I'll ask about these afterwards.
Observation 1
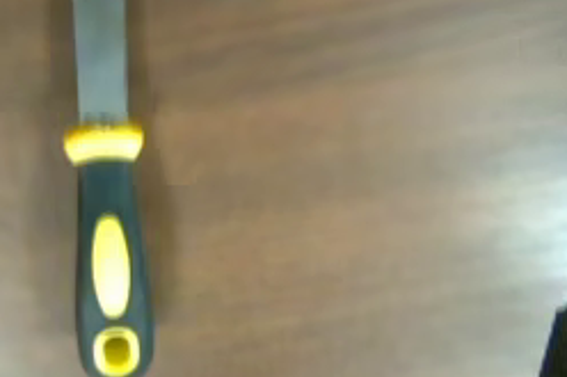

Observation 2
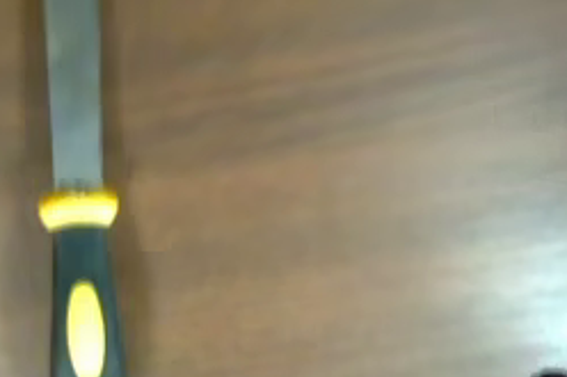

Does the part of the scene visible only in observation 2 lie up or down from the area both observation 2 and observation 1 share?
Up
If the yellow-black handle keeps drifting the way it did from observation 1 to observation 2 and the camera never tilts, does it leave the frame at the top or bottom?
Bottom
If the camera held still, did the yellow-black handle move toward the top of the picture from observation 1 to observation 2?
No
